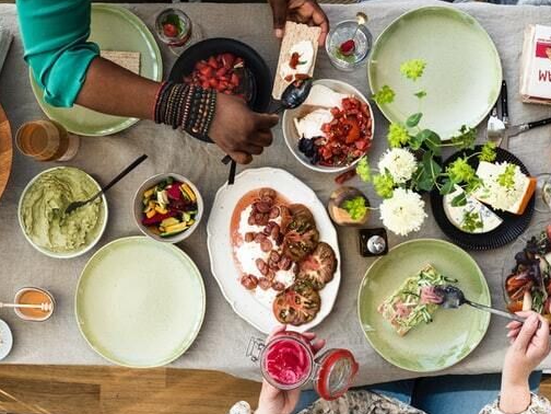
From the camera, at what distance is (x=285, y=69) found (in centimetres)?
142

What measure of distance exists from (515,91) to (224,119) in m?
0.71

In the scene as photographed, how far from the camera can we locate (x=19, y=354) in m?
1.49

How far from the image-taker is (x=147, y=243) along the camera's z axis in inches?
57.8

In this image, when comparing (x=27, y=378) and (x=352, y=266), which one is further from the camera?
(x=27, y=378)

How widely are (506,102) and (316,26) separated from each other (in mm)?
480

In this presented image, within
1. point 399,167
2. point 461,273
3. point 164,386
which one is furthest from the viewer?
point 164,386

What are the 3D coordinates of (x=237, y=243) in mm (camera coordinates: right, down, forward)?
(-87, 84, 1438)

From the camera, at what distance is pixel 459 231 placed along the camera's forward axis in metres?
1.43

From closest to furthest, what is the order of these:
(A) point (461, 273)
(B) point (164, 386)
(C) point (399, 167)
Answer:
1. (C) point (399, 167)
2. (A) point (461, 273)
3. (B) point (164, 386)

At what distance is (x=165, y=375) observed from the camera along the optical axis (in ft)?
7.41

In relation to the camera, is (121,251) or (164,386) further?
(164,386)

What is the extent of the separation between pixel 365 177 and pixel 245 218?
1.14ft

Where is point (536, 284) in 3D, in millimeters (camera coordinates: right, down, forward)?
(588, 174, 1406)

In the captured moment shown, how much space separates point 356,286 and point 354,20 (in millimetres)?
625

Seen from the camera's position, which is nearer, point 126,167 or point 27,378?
point 126,167

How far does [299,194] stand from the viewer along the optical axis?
1433mm

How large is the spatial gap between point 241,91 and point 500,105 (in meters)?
0.61

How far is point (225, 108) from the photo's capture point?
4.04 feet

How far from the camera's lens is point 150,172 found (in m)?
1.49

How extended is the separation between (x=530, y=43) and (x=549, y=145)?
0.24 m

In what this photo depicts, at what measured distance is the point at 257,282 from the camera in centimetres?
142

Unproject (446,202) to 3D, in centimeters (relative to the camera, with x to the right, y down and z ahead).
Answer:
(39, -1, 141)
